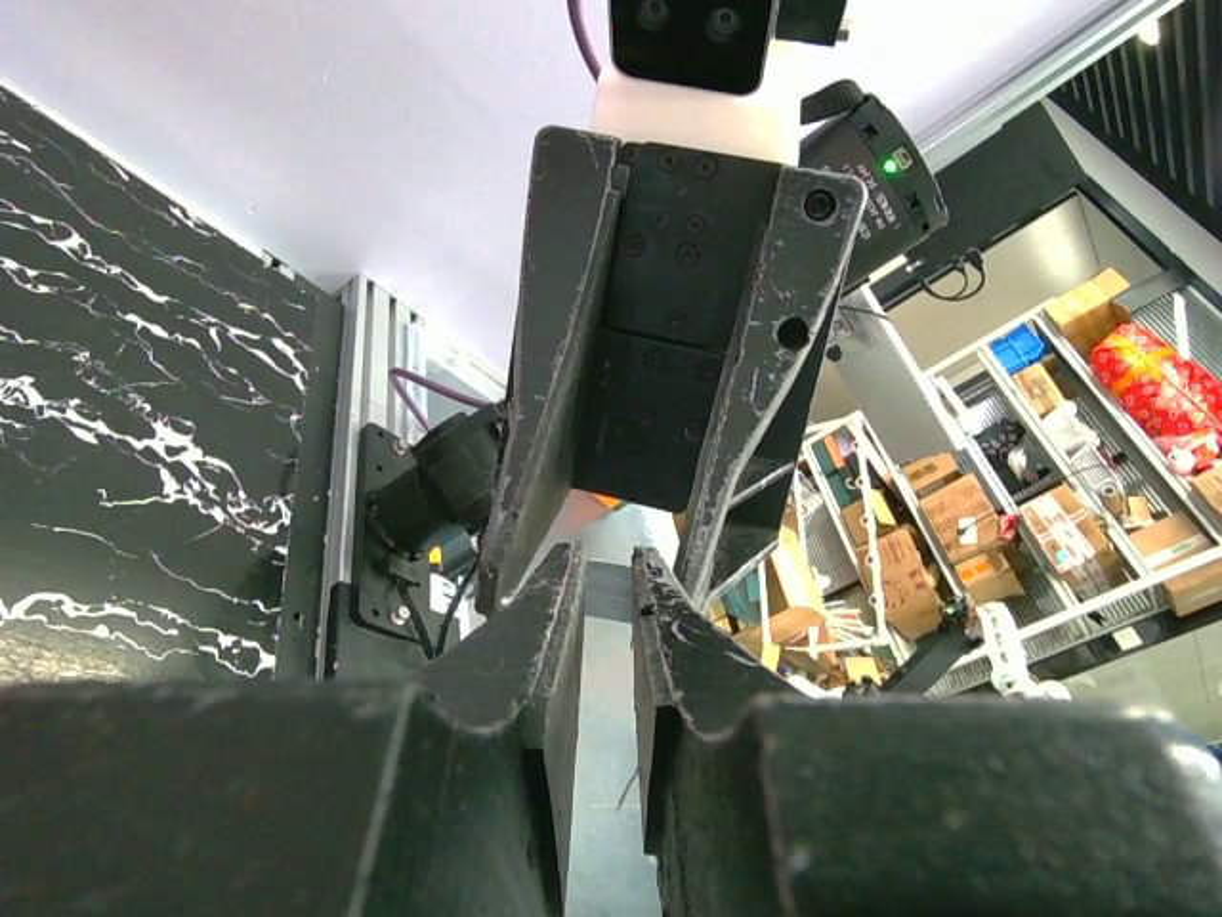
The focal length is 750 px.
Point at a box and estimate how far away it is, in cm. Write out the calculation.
Location: (1083, 558)
Edges: (1046, 496), (1104, 590)
Apparent size = sqrt((1104 - 1046)^2 + (590 - 496)^2) = 110 px
Physical size: about 51.8 cm
Depth = focal length * physical size / apparent size = 750 * 51.8 / 110 = 353.2 cm
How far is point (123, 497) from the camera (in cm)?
44.5
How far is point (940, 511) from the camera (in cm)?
402.0
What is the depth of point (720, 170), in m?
0.192
